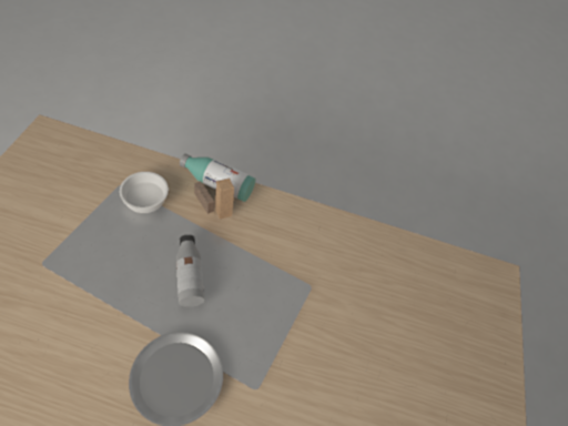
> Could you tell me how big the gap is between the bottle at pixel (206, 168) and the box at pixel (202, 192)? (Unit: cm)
0.9
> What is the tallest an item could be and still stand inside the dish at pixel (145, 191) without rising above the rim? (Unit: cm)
2.3
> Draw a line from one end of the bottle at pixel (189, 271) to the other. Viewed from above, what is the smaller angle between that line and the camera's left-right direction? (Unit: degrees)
80
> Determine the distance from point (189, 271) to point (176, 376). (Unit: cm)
18.1
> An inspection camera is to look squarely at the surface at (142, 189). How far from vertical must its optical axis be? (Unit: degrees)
1
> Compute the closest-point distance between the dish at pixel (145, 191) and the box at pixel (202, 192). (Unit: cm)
5.4
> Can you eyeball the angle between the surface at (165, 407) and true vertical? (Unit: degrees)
90
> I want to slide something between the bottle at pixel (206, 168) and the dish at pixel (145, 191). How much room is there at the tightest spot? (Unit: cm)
5.3
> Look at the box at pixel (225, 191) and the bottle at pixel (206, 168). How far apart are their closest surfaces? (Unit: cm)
1.6
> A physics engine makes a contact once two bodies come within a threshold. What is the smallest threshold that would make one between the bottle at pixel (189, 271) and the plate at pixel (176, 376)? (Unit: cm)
5.0
